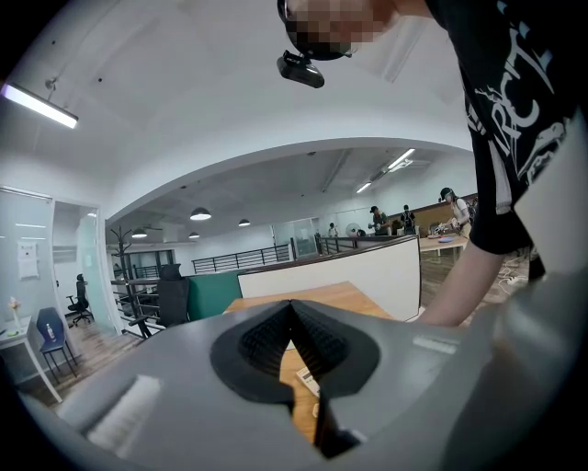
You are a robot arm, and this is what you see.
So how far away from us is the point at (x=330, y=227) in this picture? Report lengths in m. 6.50m
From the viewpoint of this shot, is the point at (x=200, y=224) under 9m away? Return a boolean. true
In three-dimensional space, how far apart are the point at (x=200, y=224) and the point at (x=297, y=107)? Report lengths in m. 7.33m
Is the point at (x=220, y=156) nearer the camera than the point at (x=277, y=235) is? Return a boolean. true
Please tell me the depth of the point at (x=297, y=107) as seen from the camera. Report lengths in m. 1.27m
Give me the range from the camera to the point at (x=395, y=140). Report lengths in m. 1.30m
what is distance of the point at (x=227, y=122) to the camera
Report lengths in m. 1.28m
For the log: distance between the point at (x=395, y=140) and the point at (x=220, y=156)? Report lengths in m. 2.10m
